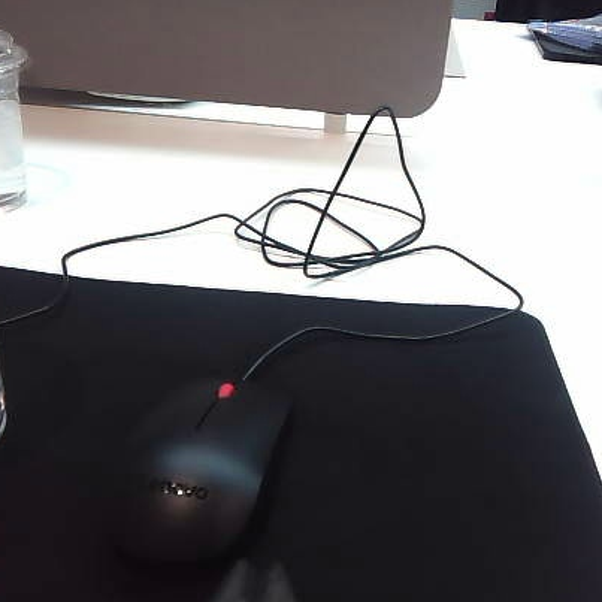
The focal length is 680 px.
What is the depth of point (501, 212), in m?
0.55
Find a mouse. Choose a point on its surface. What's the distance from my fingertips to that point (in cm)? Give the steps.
Where the fingertips would meet: at (261, 592), depth ~ 9.6 cm
Mouse: at (188, 478), depth ~ 24.9 cm
Forward = object depth - fingertip depth = 24.9 - 9.6 = 15.3 cm
Right of the fingertips ~ -4.1 cm
Down from the fingertips ~ 1.8 cm
Total distance = sqrt(forward**2 + right**2 + down**2) = sqrt(15.3**2 + (-4.1)**2 + 1.8**2) = 15.9 cm
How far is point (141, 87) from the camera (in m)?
0.69
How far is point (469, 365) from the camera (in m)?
0.36
